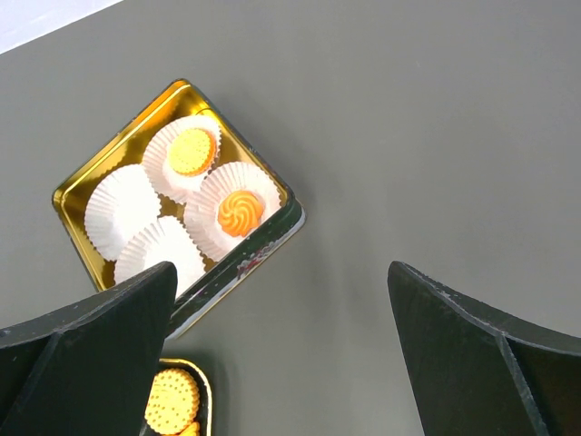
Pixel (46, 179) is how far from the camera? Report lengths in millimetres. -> Around 410 mm
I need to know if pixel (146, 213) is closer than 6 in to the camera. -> No
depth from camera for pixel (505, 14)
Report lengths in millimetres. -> Around 313 mm
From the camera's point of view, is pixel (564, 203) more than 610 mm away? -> No
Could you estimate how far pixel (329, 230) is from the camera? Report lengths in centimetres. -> Around 30.3 cm
